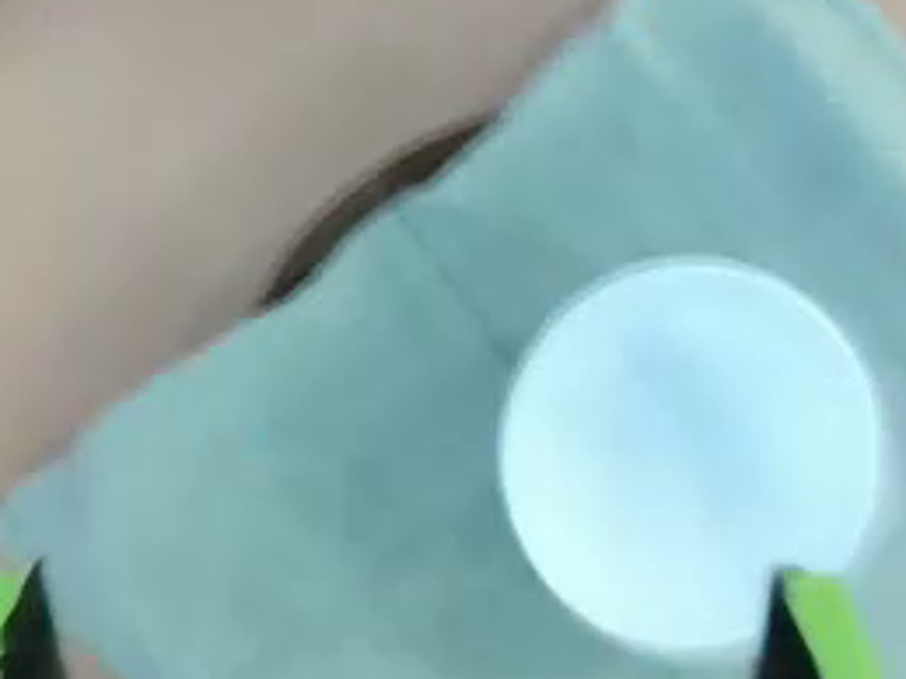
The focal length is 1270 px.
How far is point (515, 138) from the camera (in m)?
0.401
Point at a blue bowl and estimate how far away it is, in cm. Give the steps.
Position in the image: (690, 456)
Edge pixels: (536, 576), (838, 326)
Span in pixels = √((838 − 536)² + (576 − 326)²) = 392 px
Actual span ≈ 11.5 cm
Distance = focal length × actual span ÷ span in pixels = 1270 × 11.5 ÷ 392 = 37.3 cm
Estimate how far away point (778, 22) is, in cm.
39.7
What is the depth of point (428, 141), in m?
0.420
